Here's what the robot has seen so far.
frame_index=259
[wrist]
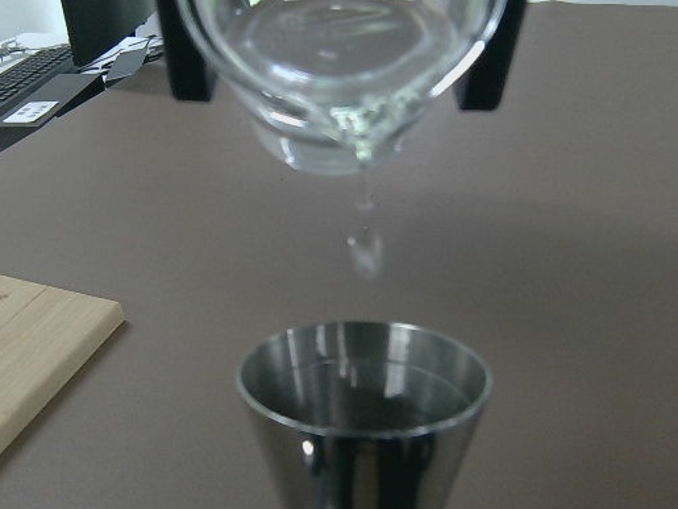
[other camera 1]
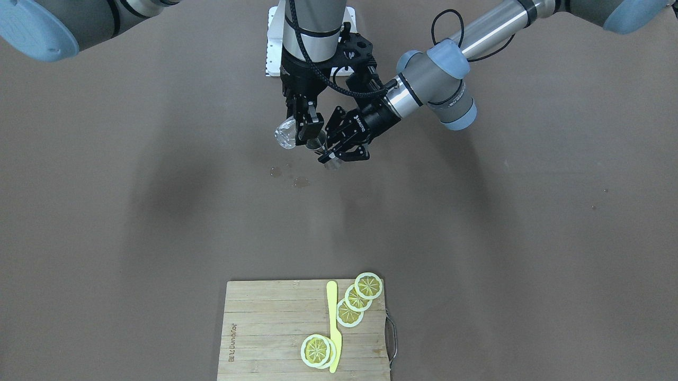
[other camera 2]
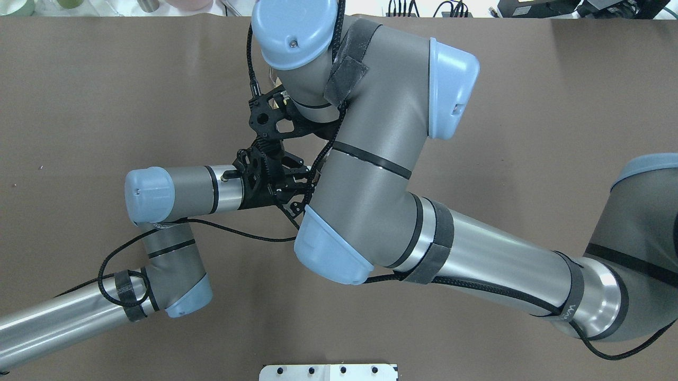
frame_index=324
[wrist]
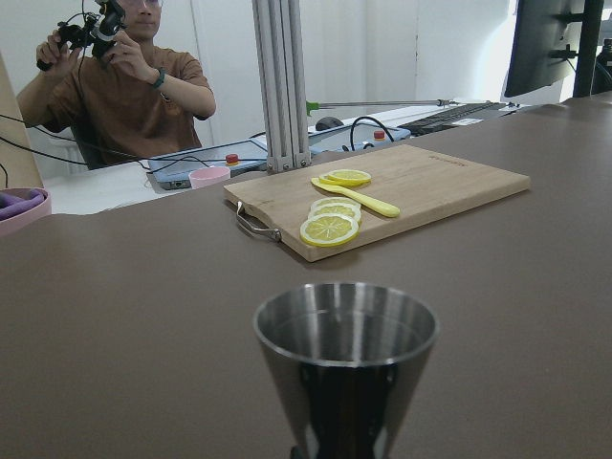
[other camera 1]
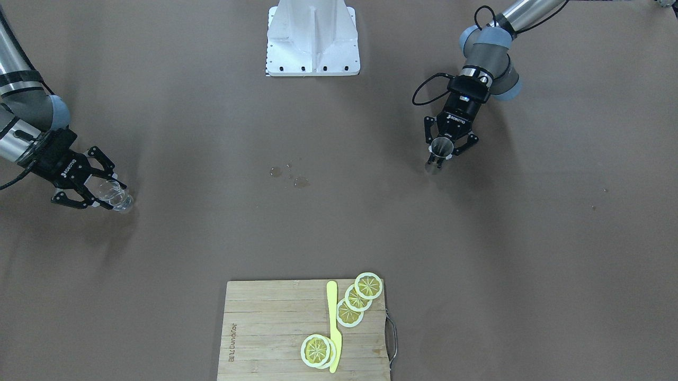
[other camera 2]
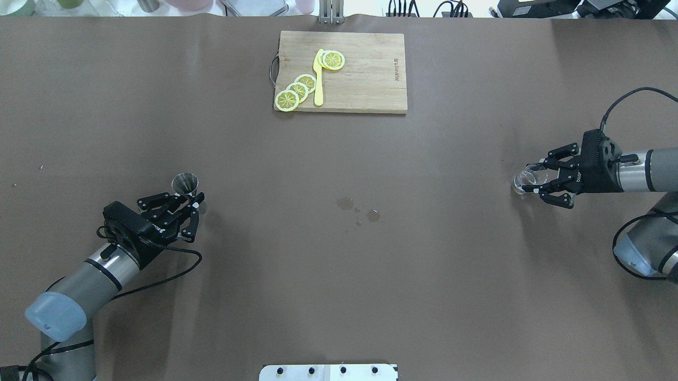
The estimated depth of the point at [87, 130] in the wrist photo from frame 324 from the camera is 150 centimetres.
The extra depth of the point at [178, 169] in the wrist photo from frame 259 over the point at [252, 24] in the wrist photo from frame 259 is 54 centimetres.
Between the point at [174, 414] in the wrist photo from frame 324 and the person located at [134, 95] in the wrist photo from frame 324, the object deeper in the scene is the person located at [134, 95] in the wrist photo from frame 324.
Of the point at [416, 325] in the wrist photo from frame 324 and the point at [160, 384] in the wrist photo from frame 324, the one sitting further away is the point at [160, 384] in the wrist photo from frame 324.
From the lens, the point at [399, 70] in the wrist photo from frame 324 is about 251 centimetres away.
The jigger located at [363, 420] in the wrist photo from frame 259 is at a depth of 14 centimetres.
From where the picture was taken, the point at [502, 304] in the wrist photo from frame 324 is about 35 centimetres away.
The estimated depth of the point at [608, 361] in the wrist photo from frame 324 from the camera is 29 centimetres.
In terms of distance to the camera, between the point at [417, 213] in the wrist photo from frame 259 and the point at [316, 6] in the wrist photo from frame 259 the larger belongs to the point at [417, 213] in the wrist photo from frame 259.
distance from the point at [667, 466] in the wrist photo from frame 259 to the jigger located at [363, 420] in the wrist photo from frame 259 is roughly 26 centimetres
